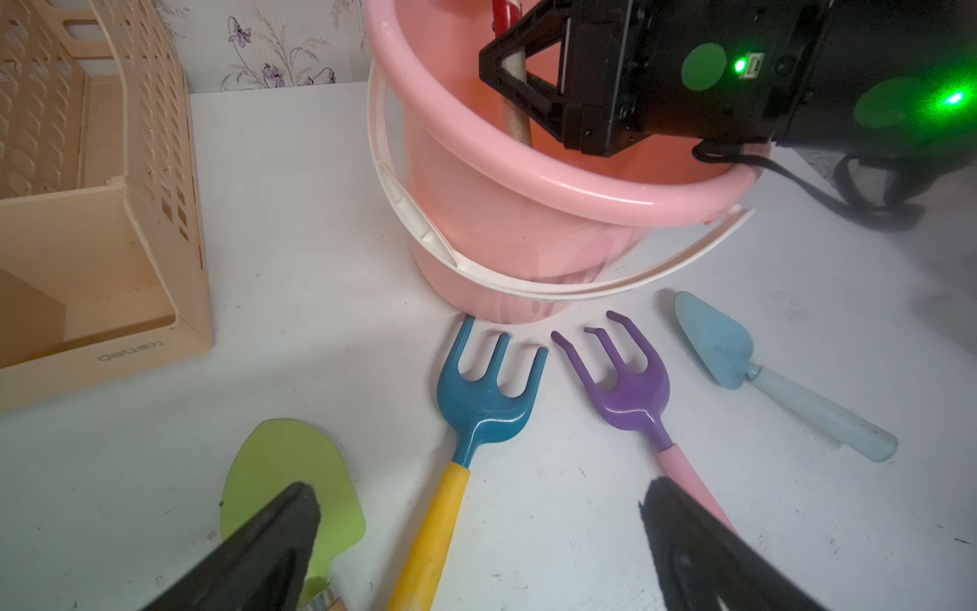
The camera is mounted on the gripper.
Which side edge of the image is the shovel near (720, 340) not close to, left or right?
left

After spinning the image half a turn, is the shovel on the right-hand side?
no

